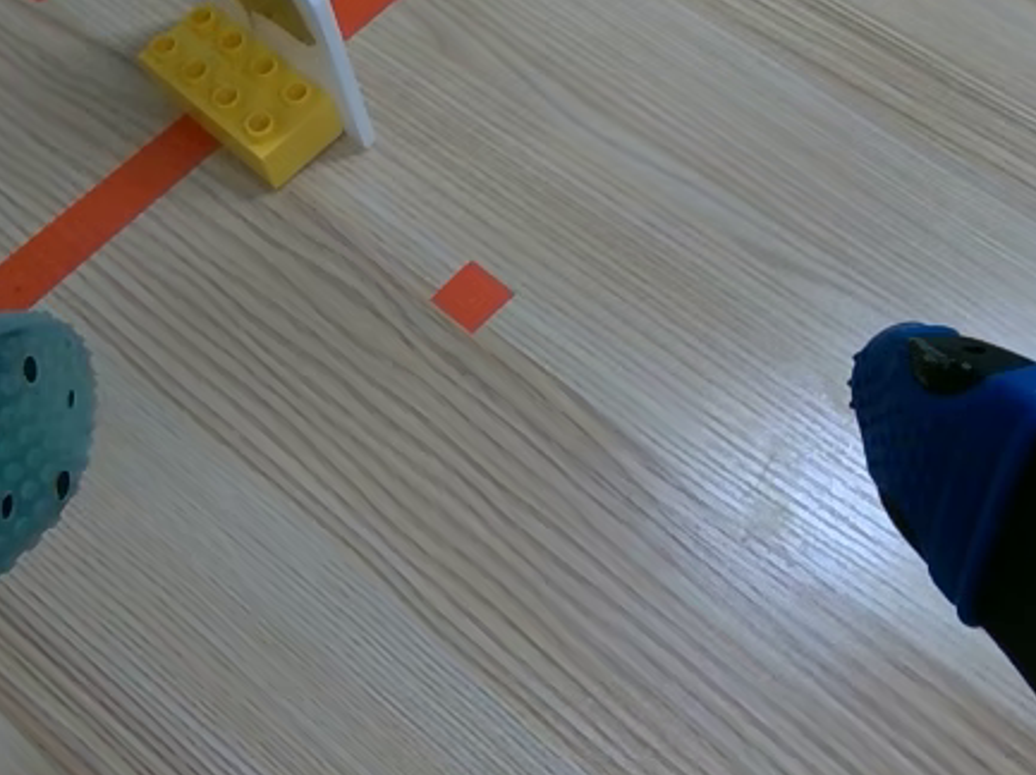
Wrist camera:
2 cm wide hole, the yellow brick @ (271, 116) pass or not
No
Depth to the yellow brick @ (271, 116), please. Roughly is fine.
About 30 cm from the camera.
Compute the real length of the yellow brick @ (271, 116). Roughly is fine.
Best guess, 7 cm.
